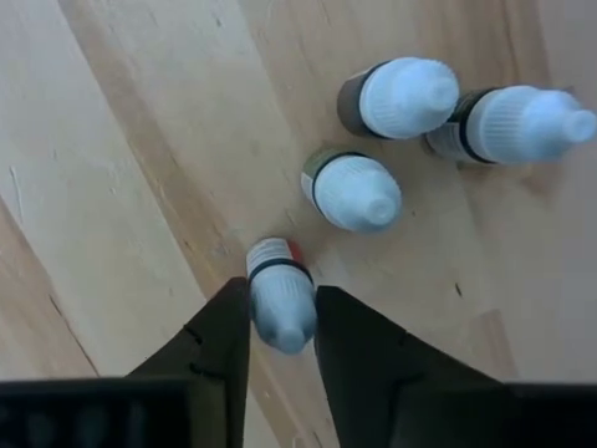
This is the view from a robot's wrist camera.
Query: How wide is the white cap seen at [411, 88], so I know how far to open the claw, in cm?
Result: 1.6 centimetres.
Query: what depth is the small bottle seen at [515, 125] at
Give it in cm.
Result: 8.4 centimetres.
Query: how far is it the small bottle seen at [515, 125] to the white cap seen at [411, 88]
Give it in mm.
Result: 25 millimetres.
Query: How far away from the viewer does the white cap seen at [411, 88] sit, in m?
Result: 0.078 metres.
